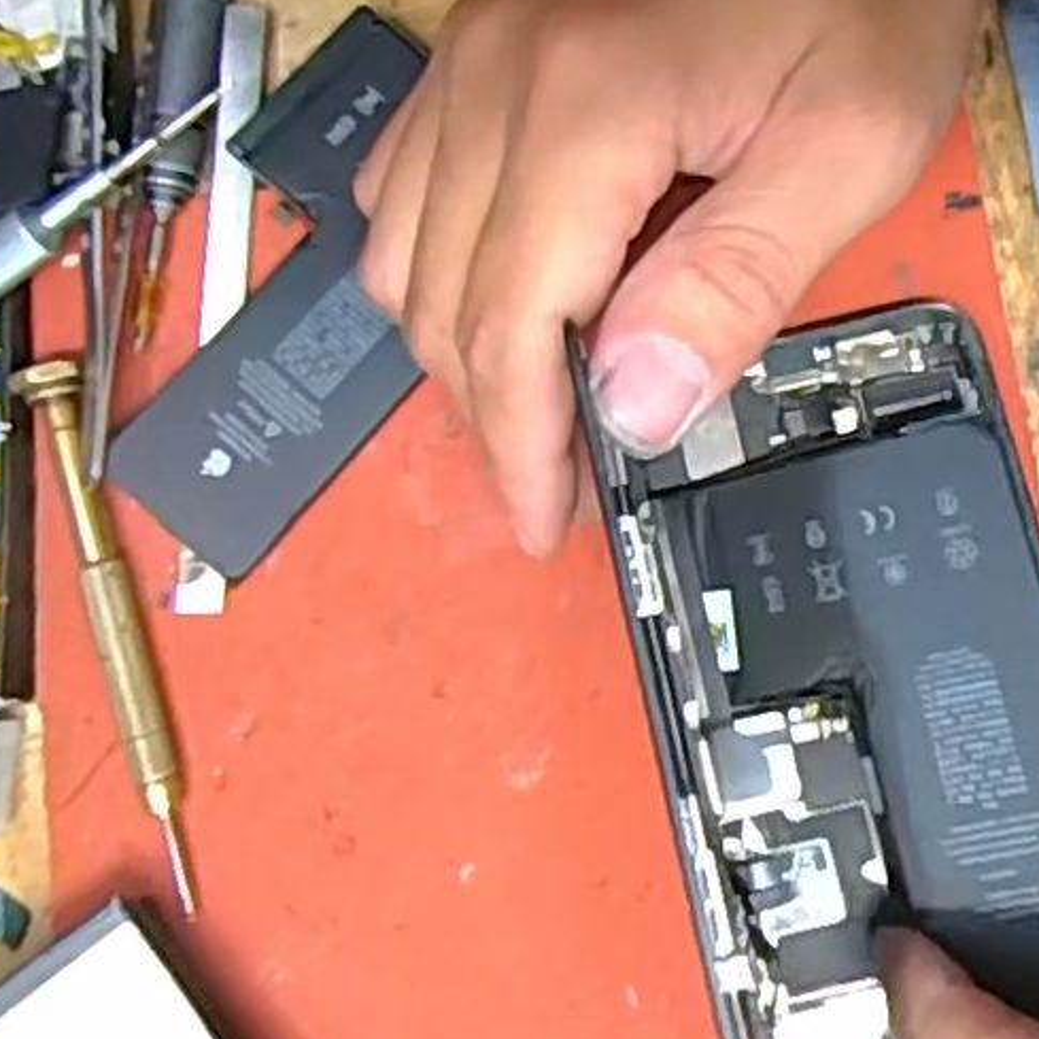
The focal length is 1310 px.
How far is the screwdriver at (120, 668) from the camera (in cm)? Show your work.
Opposite edges: (42, 362), (186, 914)
True size parallel to the image plane ≈ 11.1 cm
Size in the image = √((186 − 42)² + (914 − 362)²) = 570 px
Depth = focal length × true size ÷ size in the image = 1310 × 11.1 ÷ 570 = 25.5 cm
